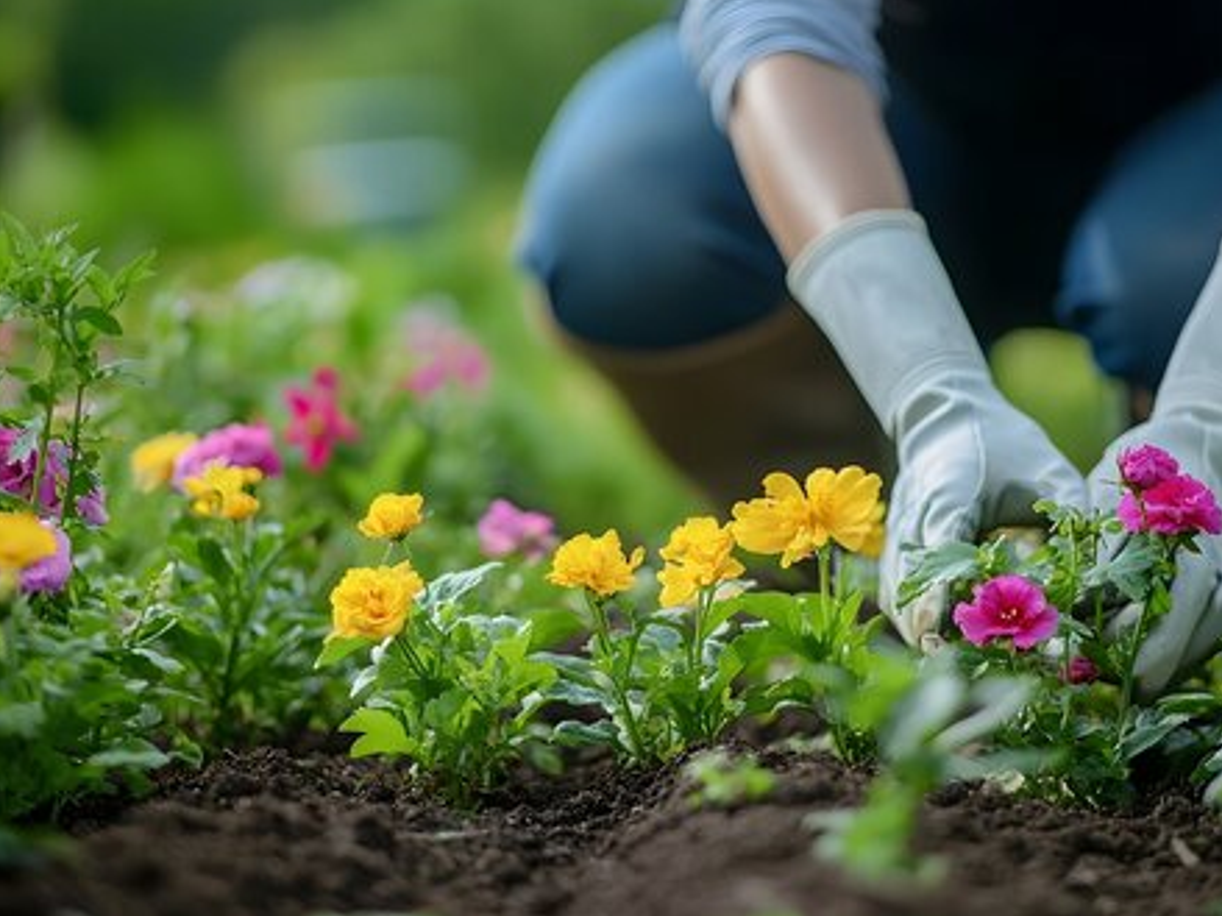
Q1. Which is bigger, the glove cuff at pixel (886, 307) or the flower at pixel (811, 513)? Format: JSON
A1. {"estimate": "glove cuff"}

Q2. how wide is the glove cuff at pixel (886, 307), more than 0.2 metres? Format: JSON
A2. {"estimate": false}

